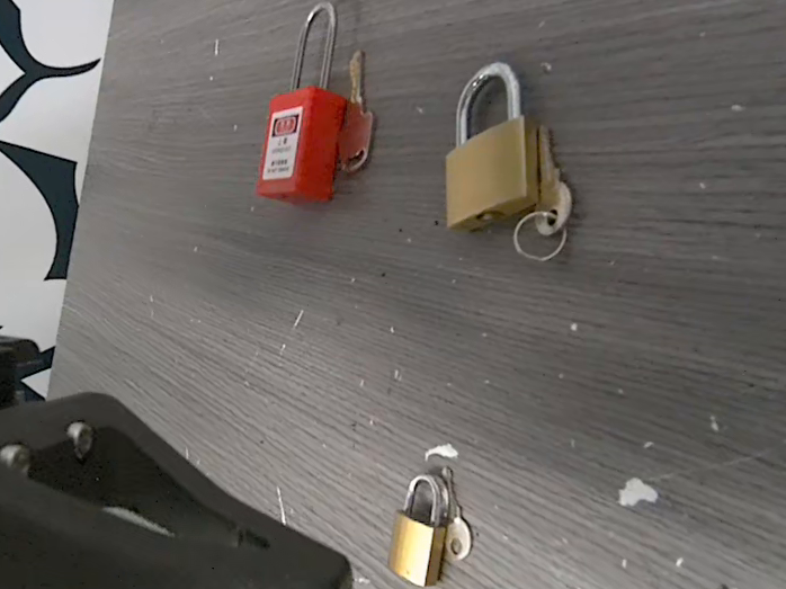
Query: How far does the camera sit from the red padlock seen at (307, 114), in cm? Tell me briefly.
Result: Somewhere near 34.0 cm.
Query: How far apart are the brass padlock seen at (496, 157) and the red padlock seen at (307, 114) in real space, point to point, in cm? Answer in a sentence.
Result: That's roughly 11.2 cm.
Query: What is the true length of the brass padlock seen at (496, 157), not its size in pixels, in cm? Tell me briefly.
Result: Roughly 5.6 cm at its longest.
